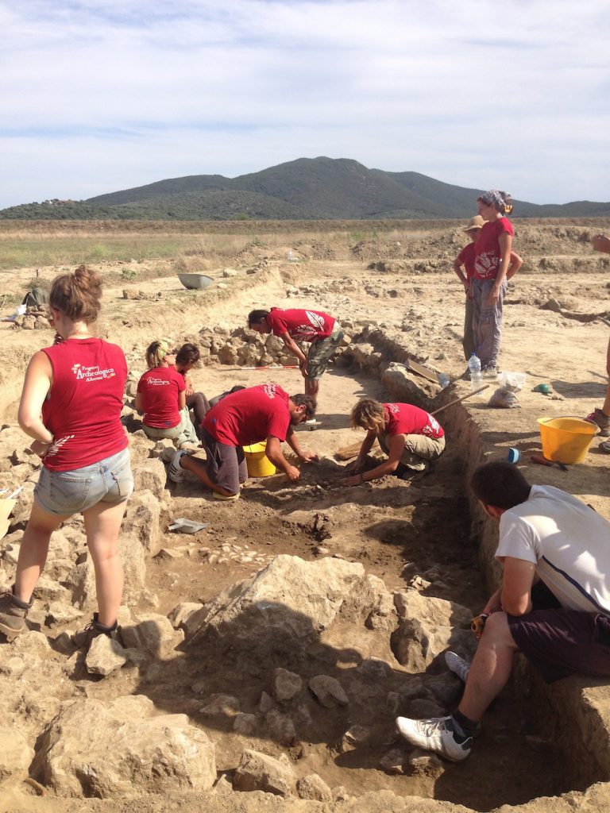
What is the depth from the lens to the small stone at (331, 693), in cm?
310.9
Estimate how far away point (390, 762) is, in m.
2.78
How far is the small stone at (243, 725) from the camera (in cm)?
293.0
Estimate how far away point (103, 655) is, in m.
3.20
